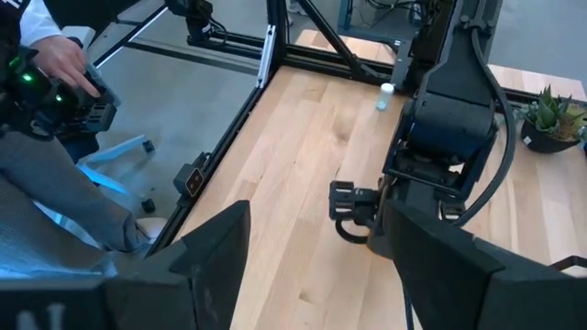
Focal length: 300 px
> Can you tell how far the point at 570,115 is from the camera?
About 0.549 metres from the camera.
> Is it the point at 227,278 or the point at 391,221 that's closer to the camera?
Closer: the point at 227,278
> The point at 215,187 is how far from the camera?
About 0.583 metres.
